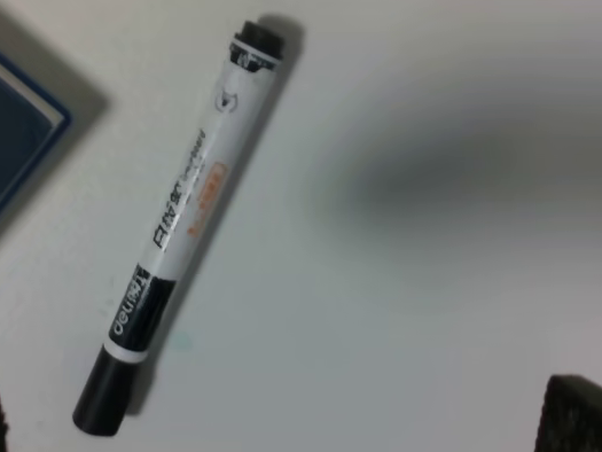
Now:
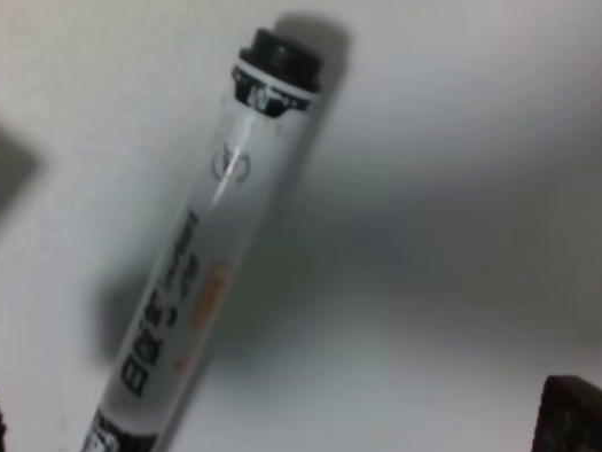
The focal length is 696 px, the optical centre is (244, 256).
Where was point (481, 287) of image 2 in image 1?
[389, 197]
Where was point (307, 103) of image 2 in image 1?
[273, 65]
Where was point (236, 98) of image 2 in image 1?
[231, 60]
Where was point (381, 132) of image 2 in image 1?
[323, 90]
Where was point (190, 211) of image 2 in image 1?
[200, 130]
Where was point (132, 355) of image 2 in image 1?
[161, 224]
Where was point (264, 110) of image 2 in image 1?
[246, 67]
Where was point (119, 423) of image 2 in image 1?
[151, 271]
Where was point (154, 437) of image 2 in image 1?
[173, 283]
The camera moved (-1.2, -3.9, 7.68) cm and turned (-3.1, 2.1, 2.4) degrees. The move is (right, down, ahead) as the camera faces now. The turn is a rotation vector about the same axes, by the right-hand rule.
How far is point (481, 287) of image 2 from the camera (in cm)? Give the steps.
Match in image 1: (389, 197)
Lens distortion: small
With the camera's turn undone = (389, 197) rotated by (3.1, -2.1, -2.4) degrees = (360, 154)
Disparity in y = 154 - 287 = -133 px
Pixels from centre = 154 - 256 = -102 px
Depth = (focal length * move down - pixels from centre * move ahead) / disparity = (696 * (-3.9) - (-102) * 7.68) / (-133) = (-2714.4 - (-783.36)) / (-133) = -1931.04 / (-133) = 14.5 cm
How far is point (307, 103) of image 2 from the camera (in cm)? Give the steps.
Match in image 1: (273, 65)
Lens distortion: small
With the camera's turn undone = (273, 65) rotated by (3.1, -2.1, -2.4) degrees = (239, 23)
Disparity in y = 23 - 103 = -80 px
Pixels from centre = 23 - 256 = -233 px
Depth = (focal length * move down - pixels from centre * move ahead) / disparity = (696 * (-3.9) - (-233) * 7.68) / (-80) = (-2714.4 - (-1789.44)) / (-80) = -924.96 / (-80) = 11.6 cm
